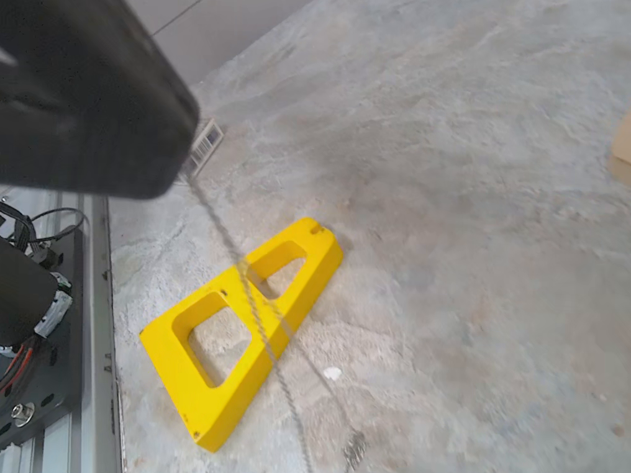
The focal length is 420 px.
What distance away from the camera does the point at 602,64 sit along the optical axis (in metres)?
0.269

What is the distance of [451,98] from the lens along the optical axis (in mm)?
311

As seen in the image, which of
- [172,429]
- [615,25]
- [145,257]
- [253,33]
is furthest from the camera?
[253,33]

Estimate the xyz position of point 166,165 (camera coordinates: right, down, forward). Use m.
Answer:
(-0.023, -0.010, 0.068)

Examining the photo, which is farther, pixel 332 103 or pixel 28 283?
pixel 332 103

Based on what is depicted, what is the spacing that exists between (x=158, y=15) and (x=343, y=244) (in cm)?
44.7

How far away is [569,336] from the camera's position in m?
0.172

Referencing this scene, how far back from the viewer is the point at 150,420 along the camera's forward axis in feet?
0.781

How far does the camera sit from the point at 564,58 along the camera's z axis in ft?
0.940

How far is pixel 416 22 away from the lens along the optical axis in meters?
0.400

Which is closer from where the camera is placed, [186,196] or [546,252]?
[546,252]

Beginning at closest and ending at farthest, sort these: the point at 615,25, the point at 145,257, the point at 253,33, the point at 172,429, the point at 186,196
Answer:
the point at 172,429
the point at 615,25
the point at 145,257
the point at 186,196
the point at 253,33

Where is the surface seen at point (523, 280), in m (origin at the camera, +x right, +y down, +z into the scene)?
(0.099, 0.021, 0.198)

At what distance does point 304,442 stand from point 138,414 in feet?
0.388

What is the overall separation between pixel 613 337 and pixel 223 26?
572 millimetres

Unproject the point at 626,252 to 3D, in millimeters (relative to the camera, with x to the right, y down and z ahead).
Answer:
(138, 8, 186)

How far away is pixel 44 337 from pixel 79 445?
0.328 feet

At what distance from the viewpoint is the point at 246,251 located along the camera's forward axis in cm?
30.3

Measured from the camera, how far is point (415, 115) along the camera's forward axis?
31.7cm

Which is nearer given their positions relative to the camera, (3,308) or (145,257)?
(3,308)

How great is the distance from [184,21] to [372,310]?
1.629 ft

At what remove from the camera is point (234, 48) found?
2.007 feet

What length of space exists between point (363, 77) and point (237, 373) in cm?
26.7
